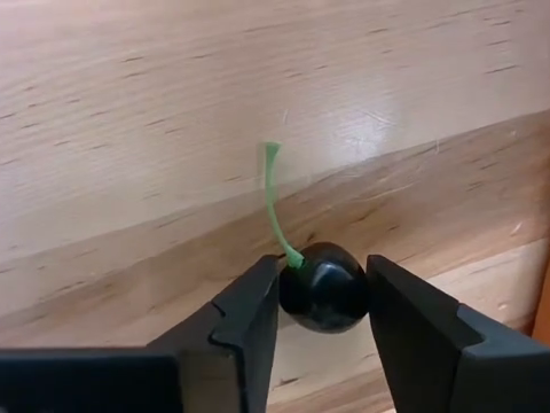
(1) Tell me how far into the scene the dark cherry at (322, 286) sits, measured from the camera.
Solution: 9.8cm.
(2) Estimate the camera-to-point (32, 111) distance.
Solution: 9.7cm.
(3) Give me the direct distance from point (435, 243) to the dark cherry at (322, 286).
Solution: 4.7cm.
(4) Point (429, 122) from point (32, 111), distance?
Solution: 11.0cm.
